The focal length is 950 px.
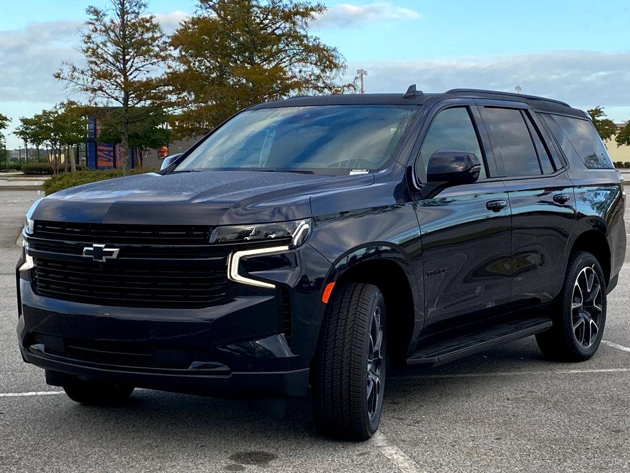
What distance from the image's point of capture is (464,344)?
5.85 meters

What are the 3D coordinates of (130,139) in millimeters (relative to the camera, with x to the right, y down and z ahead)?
(-14505, -7596, 74780)

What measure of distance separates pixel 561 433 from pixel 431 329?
0.94 m

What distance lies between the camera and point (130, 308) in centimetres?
455

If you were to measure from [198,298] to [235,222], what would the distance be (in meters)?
0.40

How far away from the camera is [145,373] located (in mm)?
4571

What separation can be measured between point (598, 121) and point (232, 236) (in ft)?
226

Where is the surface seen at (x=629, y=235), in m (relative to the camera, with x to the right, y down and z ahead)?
(6.73, -0.02, 20.29)

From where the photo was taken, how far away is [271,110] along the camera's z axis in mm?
6608

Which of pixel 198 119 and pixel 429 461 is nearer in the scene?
pixel 429 461

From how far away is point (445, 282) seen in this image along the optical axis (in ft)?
18.3

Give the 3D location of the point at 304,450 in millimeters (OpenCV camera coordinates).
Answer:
(-54, 1089, 4844)

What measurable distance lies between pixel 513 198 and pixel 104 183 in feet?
8.84

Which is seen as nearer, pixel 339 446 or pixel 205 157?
pixel 339 446

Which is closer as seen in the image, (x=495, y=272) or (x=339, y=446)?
(x=339, y=446)

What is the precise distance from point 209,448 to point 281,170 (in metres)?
1.71

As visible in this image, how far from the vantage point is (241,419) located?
547cm

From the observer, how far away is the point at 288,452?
15.8 feet

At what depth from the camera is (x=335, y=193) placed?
4.89 metres

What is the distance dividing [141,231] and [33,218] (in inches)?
32.1

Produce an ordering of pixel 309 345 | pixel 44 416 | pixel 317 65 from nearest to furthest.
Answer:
1. pixel 309 345
2. pixel 44 416
3. pixel 317 65

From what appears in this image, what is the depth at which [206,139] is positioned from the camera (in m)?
6.67

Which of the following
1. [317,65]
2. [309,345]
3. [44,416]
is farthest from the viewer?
[317,65]
